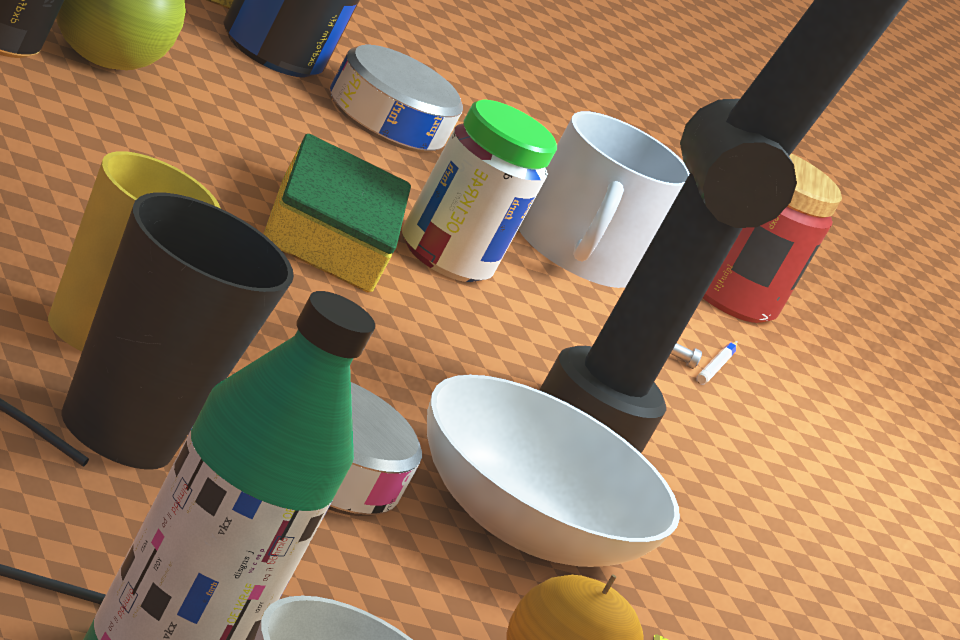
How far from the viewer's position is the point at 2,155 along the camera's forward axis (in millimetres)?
1799

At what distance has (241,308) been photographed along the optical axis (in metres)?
1.51

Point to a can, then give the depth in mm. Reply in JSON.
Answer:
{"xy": [396, 98], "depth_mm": 2088}

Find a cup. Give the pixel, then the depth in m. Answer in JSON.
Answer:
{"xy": [170, 326], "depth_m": 1.513}

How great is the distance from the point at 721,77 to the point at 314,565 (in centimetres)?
111.9

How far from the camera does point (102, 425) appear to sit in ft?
5.07

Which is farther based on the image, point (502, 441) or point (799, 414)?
point (799, 414)

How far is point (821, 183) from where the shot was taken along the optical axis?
212.2 cm

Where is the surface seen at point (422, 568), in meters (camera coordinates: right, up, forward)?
(-0.029, -0.124, 1.607)

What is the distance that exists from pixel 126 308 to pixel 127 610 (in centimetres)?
20.5

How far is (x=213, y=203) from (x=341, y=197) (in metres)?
0.26

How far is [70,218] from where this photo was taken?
176.9 centimetres

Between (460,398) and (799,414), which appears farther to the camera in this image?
(799,414)

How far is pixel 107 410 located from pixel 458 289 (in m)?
0.44

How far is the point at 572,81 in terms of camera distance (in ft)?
7.88

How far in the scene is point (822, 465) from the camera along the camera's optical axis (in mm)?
1977

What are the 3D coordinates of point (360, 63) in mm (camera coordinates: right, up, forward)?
(-78, 167, 2103)

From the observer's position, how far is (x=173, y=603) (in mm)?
1348
